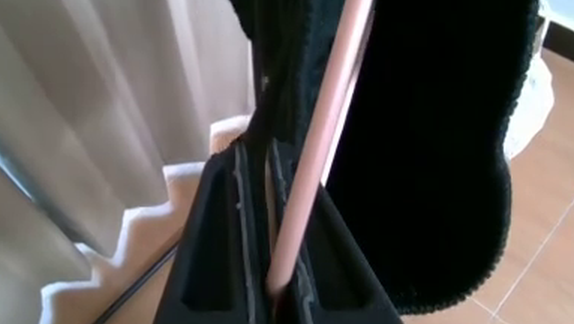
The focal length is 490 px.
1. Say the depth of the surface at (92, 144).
It's 39.1 in away.
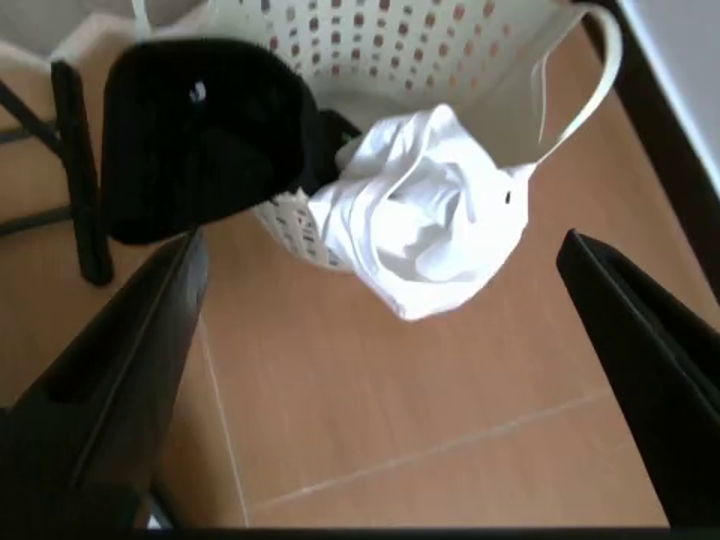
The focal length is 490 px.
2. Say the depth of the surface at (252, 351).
It's 29.6 in away.
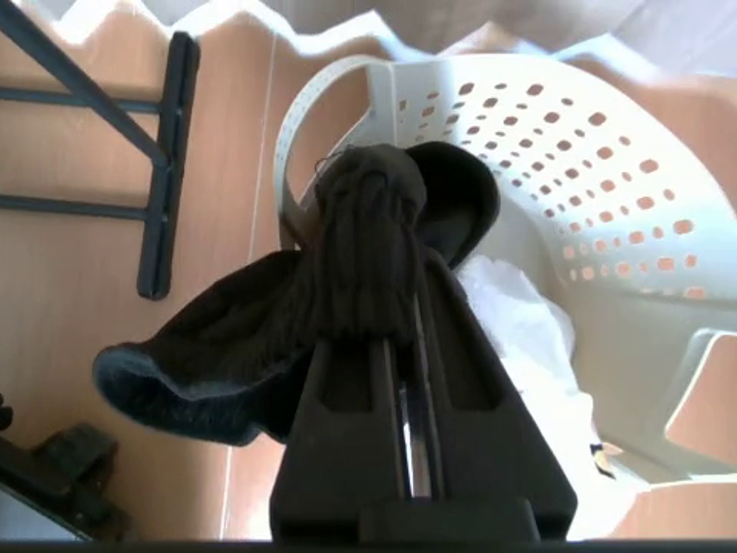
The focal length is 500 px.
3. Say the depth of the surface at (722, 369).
It's 31.0 in away.
